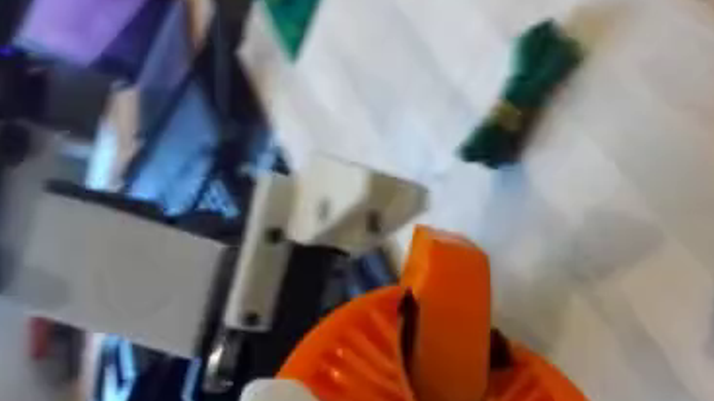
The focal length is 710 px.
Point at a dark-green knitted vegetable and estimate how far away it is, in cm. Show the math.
Location: (547, 49)
Edges: (478, 161), (561, 30)
Span in pixels = √((561 − 478)² + (161 − 30)²) = 155 px
Actual span ≈ 9.3 cm
Distance = focal length × actual span ÷ span in pixels = 710 × 9.3 ÷ 155 = 42.6 cm
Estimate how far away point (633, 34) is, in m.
0.388
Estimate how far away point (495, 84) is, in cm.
48.2
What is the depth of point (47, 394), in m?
2.714
